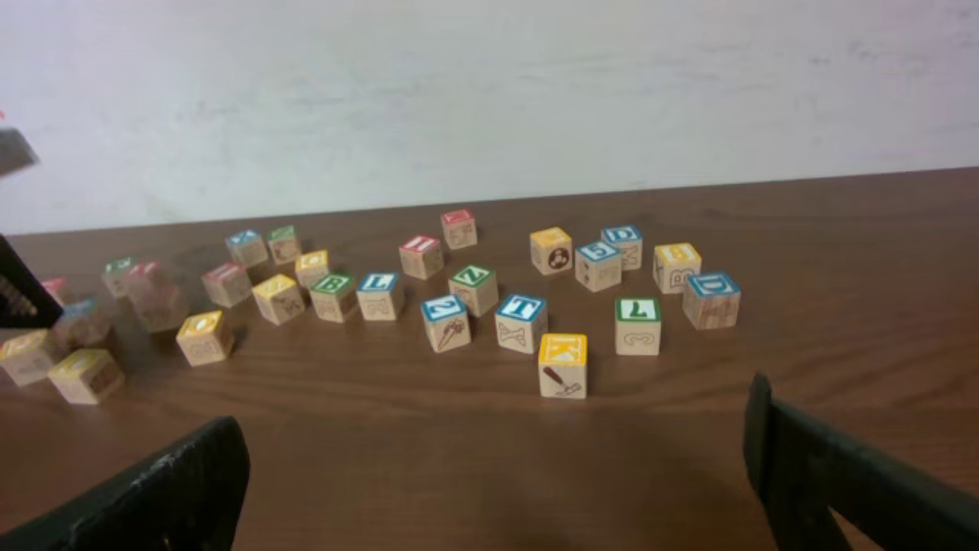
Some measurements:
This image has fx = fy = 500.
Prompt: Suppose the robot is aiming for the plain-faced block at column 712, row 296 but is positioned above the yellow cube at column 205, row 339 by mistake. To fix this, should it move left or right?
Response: right

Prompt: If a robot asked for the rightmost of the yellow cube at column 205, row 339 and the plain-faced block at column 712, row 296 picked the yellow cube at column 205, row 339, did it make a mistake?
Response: yes

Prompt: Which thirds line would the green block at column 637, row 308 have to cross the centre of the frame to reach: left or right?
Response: left

